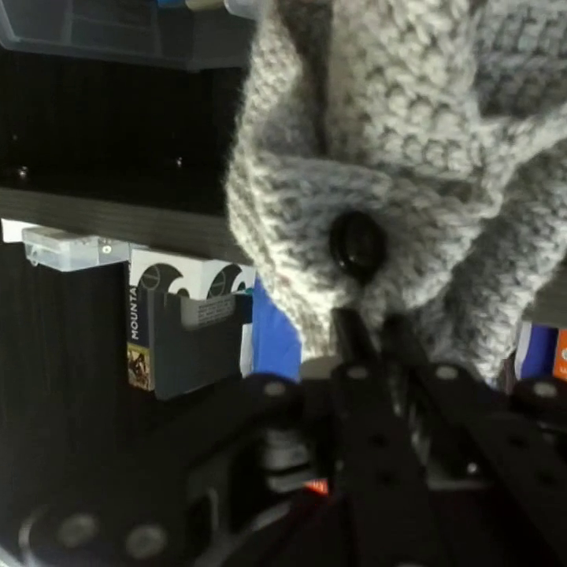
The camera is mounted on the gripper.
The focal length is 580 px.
**gripper aperture needed for the dark button at <357, 233>? Report lengths in mm. Answer in JSON.**
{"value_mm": 17}

